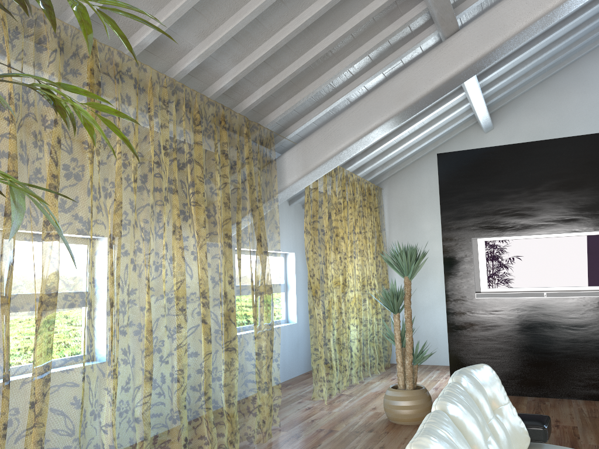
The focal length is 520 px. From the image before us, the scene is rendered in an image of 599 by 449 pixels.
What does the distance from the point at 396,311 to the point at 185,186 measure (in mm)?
4966

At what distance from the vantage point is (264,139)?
865 centimetres

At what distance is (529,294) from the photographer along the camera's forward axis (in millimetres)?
5271

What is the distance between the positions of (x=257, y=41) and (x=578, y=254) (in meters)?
3.71

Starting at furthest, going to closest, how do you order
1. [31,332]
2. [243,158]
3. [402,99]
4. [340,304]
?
1. [340,304]
2. [243,158]
3. [31,332]
4. [402,99]

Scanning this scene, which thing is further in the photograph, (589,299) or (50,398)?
(50,398)

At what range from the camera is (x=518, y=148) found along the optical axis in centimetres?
546

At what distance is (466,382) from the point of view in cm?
224

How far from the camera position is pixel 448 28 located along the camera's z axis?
417 cm

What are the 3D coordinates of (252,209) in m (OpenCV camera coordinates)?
(-1.21, -0.40, 13.47)

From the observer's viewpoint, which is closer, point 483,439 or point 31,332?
point 483,439

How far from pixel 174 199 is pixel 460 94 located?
745cm

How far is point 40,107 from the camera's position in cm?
720

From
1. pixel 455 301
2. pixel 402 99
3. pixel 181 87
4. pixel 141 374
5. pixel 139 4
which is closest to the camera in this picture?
pixel 139 4

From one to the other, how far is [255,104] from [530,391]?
3902mm

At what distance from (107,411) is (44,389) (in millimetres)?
4204

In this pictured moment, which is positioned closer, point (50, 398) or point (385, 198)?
point (50, 398)

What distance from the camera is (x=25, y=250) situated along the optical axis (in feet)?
23.5

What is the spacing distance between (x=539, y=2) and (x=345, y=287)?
1131 cm

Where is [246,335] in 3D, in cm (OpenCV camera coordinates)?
(-90, 189, 884)

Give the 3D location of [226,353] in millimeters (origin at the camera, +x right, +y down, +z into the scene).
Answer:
(-1547, 2740, 11021)

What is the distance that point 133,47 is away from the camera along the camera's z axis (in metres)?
3.10

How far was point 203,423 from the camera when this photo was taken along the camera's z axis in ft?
23.9
